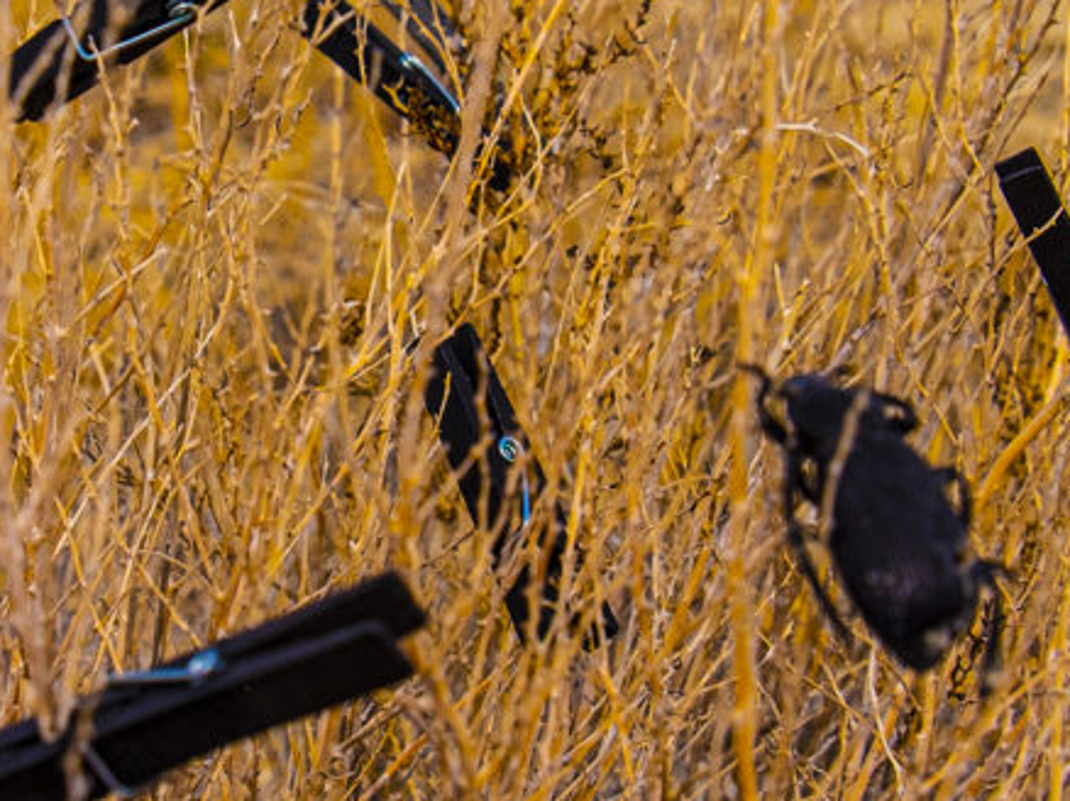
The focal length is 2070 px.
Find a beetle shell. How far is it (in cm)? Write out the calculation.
Position in the image: (878, 514)
Edges: (797, 374), (953, 645)
Apparent size = √((953 - 797)² + (645 - 374)²) = 313 px
Actual size ≈ 4.5 cm
Distance = focal length · actual size / apparent size = 2070 · 4.5 / 313 = 29.8 cm
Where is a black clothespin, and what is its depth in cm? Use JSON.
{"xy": [201, 704], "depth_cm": 29.7}
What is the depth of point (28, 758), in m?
0.304
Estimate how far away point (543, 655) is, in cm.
40.2
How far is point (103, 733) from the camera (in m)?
0.300
